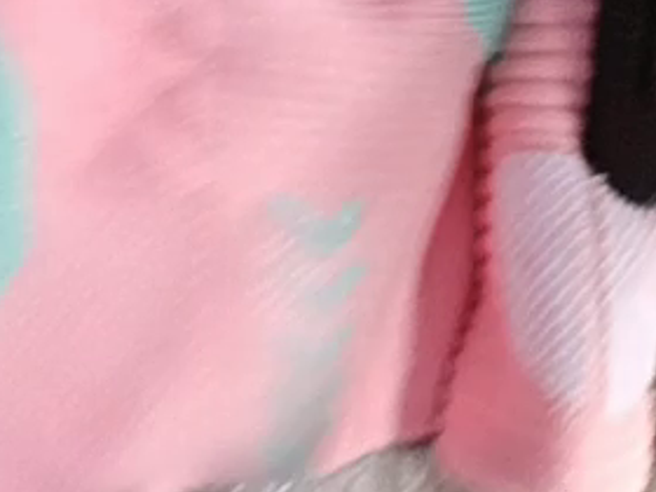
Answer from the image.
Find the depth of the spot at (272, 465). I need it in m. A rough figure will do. 0.13 metres
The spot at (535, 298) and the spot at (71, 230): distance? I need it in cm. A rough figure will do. 7 centimetres
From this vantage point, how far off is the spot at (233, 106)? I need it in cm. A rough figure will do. 11 centimetres
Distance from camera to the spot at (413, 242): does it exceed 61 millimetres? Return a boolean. true
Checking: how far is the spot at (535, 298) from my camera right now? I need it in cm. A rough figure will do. 12 centimetres
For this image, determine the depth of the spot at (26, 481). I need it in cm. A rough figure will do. 11 centimetres
